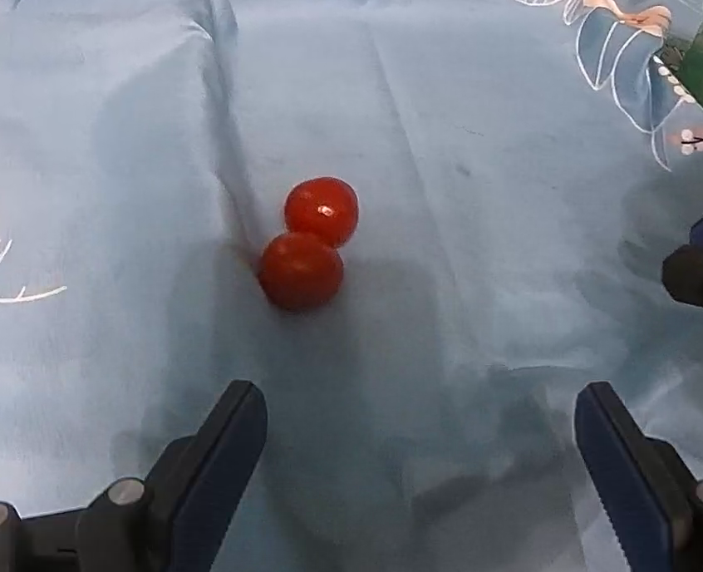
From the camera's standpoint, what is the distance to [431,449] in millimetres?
156

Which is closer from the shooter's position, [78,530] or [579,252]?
[78,530]

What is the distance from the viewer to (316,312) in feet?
0.587

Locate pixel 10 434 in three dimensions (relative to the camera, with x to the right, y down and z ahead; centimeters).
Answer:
(-11.5, 5.0, 13.7)

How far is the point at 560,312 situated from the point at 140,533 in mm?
174

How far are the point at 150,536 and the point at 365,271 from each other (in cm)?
13.6

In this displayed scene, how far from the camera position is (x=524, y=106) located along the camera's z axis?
261mm

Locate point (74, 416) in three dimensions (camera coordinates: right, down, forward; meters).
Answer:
(-0.092, 0.043, 0.146)

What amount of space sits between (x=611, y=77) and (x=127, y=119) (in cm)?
28.7

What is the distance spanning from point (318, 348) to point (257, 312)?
28 millimetres

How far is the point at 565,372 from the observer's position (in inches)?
6.91

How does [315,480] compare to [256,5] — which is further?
[256,5]

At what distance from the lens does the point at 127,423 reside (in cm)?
14.8

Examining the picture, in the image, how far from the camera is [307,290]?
0.167 m

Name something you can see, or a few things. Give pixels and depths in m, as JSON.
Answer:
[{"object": "light blue cloth", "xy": [425, 64], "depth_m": 0.264}]

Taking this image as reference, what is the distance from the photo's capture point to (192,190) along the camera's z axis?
0.547ft

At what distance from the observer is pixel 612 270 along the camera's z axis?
209 millimetres

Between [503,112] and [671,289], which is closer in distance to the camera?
[671,289]
